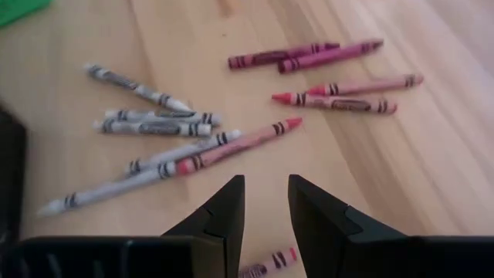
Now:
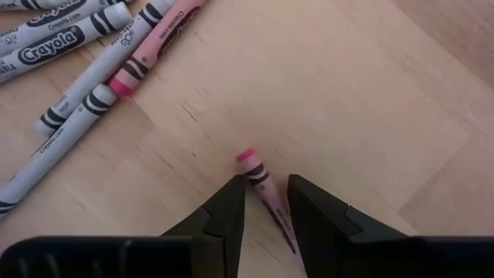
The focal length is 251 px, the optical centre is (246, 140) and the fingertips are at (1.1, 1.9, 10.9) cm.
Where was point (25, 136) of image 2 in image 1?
[112, 168]
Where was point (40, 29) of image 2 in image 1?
[159, 119]
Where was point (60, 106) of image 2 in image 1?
[144, 164]
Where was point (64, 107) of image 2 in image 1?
[145, 165]
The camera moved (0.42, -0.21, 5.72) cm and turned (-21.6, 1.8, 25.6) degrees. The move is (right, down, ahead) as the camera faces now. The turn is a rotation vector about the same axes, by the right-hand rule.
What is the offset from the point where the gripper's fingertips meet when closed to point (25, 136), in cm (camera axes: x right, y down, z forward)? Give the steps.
Same point in image 1: (112, 168)
Lens distortion: small
With the camera's turn undone = (112, 168) rotated by (21.6, -1.8, -25.6) degrees = (109, 133)
Disparity in x = 109 − 25 = 84 px
Pixels from centre = 109 − 246 = -137 px
Depth = (focal length × move right − pixels from centre × move ahead) ÷ disparity = (251 × 0.42 − (-137) × 5.72) ÷ 84 = (105.42 − (-783.64)) ÷ 84 = 889.06 ÷ 84 = 10.6 cm
Right of the camera ≈ -9.5 cm
Down from the camera ≈ -0.2 cm
Offset = (right, down, depth) − fingertips = (-9.5, -0.2, 10.6) − (1.1, 1.9, 10.9) = (-10.6, -2.1, -0.3) cm
Between the fingers? no
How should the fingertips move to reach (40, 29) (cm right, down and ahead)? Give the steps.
Same point in image 1: (159, 119)
Lens distortion: small
With the camera's turn undone = (159, 119) rotated by (21.6, -1.8, -25.6) degrees = (120, 66)
Disparity in x = 120 − 40 = 80 px
Pixels from centre = 120 − 246 = -126 px
Depth = (focal length × move right − pixels from centre × move ahead) ÷ disparity = (251 × 0.42 − (-126) × 5.72) ÷ 80 = (105.42 − (-720.72)) ÷ 80 = 826.14 ÷ 80 = 10.3 cm
Right of the camera = (x − centre x) × depth ÷ focal length = (40 − 246) × 10.3 ÷ 251 = -8.5 cm
Down from the camera = (y − centre y) × depth ÷ focal length = (29 − 140) × 10.3 ÷ 251 = -4.6 cm
Offset = (right, down, depth) − fingertips = (-8.5, -4.6, 10.3) − (1.1, 1.9, 10.9) = (-9.6, -6.5, -0.6) cm
Between the fingers? no
